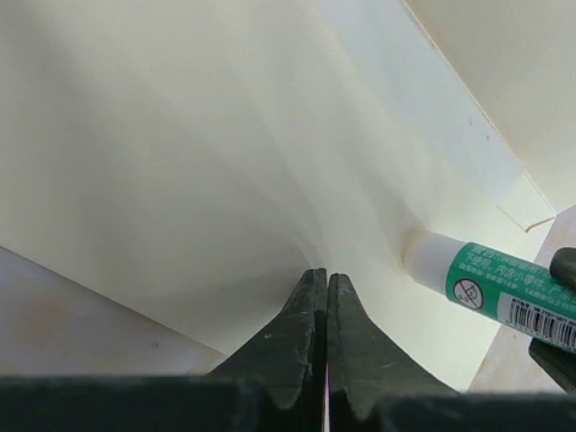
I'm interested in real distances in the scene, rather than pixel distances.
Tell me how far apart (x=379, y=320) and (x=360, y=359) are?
9.0cm

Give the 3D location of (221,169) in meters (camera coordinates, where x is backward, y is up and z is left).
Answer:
(-0.131, 0.011, 0.016)

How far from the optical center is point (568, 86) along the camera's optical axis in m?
0.203

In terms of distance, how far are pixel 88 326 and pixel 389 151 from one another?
9.6 cm

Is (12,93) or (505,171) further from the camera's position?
(505,171)

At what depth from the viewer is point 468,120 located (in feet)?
0.577

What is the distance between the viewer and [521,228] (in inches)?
8.03

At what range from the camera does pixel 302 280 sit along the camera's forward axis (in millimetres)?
133

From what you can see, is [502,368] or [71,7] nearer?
[71,7]

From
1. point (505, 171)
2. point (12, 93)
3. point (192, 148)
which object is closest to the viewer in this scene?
point (12, 93)

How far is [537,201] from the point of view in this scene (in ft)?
0.680

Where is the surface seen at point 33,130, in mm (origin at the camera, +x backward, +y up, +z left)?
(-108, 17, 50)

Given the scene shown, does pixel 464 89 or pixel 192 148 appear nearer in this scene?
pixel 192 148

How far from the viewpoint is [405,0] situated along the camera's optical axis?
15.1 centimetres

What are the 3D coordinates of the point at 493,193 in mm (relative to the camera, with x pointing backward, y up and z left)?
(-190, 8, -76)

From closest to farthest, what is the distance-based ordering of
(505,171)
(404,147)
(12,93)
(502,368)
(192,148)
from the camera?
1. (12,93)
2. (192,148)
3. (404,147)
4. (505,171)
5. (502,368)

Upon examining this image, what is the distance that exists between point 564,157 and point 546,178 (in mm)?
14

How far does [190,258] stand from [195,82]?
0.138 feet

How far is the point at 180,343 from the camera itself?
0.443 feet

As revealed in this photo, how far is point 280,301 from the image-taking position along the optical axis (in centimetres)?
14.9

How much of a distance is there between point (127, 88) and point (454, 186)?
11.2 centimetres

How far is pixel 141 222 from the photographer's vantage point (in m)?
0.123
